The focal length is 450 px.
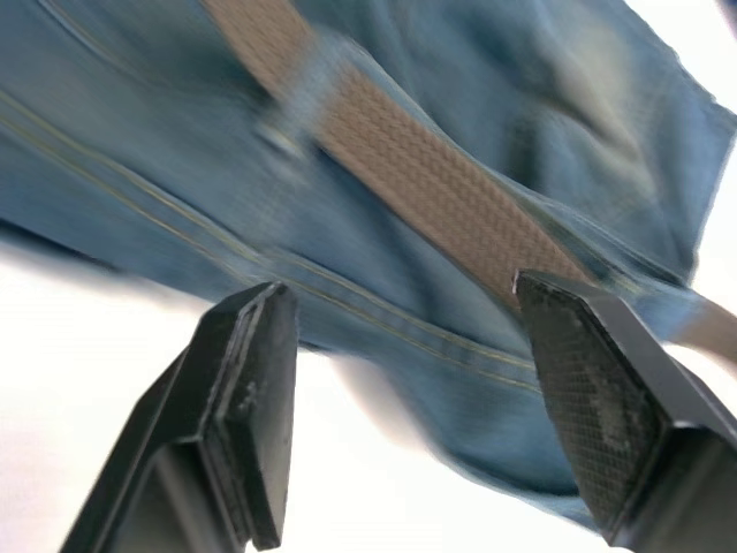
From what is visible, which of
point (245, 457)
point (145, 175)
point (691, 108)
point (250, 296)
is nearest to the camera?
point (245, 457)

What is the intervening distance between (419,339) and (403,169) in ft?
0.184

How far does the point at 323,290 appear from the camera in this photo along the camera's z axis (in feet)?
0.483

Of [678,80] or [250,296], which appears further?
[678,80]

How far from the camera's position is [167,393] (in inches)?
2.46

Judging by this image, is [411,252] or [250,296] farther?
[411,252]

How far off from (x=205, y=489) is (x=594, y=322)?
0.204 feet

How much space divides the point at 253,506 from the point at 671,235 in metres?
0.268

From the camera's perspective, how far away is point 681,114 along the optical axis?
0.956 feet

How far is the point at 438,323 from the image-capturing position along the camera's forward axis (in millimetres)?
149

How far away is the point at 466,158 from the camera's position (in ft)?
0.487

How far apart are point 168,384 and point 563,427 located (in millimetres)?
68

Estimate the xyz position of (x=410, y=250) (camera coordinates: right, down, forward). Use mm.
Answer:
(14, -6, 148)

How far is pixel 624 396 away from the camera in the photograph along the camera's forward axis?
0.203 ft

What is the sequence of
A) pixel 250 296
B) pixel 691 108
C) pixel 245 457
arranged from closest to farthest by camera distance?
1. pixel 245 457
2. pixel 250 296
3. pixel 691 108

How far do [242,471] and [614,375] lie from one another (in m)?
0.055

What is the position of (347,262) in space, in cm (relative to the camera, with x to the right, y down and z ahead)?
(-0.7, -0.2, 14.8)

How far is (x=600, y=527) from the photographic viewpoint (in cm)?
6.8

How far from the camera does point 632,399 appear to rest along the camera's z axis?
6.0 centimetres

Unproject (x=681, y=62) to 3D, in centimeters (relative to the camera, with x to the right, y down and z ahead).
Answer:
(23.4, -15.3, 32.8)

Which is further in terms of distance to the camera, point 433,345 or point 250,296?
point 433,345

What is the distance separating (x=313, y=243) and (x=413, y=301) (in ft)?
0.126

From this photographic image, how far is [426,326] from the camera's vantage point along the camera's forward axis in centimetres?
14.9
